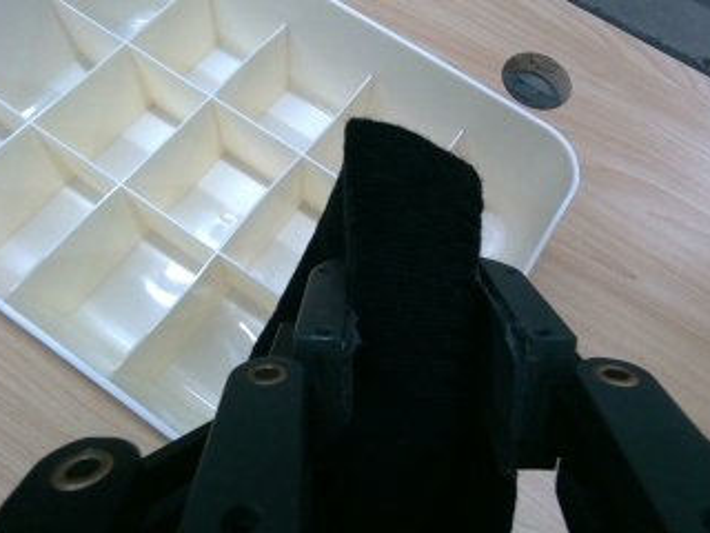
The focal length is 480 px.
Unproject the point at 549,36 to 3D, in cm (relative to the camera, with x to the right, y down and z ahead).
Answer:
(14.2, -16.8, 34.7)

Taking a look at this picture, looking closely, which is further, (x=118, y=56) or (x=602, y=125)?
(x=602, y=125)

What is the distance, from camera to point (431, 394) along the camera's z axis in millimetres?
84

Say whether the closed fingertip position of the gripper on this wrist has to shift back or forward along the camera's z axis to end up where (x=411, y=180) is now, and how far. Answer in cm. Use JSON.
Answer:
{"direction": "back", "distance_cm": 3.0}

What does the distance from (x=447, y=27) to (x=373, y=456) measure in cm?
33.6

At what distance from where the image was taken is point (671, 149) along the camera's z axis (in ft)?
1.04

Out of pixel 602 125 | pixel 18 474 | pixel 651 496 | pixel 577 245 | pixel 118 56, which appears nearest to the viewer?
pixel 651 496

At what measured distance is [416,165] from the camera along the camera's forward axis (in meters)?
0.08

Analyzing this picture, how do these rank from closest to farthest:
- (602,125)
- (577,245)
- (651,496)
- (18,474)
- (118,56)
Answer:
(651,496) → (18,474) → (118,56) → (577,245) → (602,125)

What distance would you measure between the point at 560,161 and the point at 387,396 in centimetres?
17.8

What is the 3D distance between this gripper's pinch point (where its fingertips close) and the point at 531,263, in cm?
10.2

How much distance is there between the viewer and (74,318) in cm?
24.6

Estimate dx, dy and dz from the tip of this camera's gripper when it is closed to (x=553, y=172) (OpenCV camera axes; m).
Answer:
(0.082, -0.051, 0.113)

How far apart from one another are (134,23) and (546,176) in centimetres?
26.7

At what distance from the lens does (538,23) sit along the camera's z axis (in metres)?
0.35

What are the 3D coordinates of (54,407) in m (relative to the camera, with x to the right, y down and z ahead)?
(-0.144, 0.068, 0.235)

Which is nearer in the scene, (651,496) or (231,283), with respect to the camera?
(651,496)

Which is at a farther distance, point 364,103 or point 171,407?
point 364,103

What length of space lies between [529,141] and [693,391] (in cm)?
16.8

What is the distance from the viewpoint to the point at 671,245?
0.29 metres

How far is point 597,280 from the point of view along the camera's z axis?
279 mm

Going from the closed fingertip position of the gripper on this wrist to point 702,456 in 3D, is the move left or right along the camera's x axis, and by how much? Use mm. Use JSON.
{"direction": "right", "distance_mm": 27}

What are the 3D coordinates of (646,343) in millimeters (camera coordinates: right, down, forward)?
(166, 43, 267)

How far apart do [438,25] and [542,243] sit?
8.65 inches

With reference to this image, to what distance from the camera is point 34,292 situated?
0.698 ft

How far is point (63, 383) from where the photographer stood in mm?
239

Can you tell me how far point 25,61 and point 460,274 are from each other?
0.990ft
